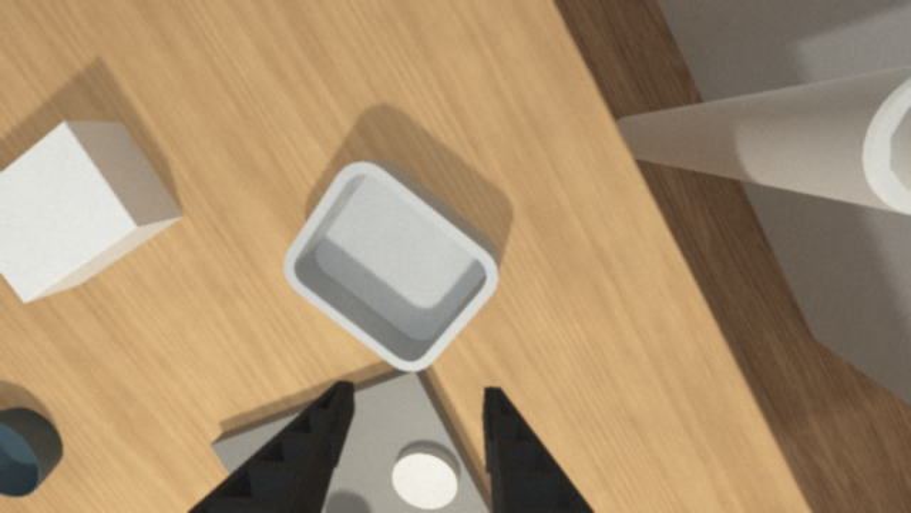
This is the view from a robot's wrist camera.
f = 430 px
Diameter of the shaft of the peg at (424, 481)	5 centimeters
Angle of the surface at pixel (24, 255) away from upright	90 degrees
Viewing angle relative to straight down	18 degrees
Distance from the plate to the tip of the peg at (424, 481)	1 centimeter
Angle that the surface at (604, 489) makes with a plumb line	90 degrees
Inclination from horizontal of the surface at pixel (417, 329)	0 degrees
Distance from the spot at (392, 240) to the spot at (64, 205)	24 centimeters
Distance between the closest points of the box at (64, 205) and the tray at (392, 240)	11 centimeters
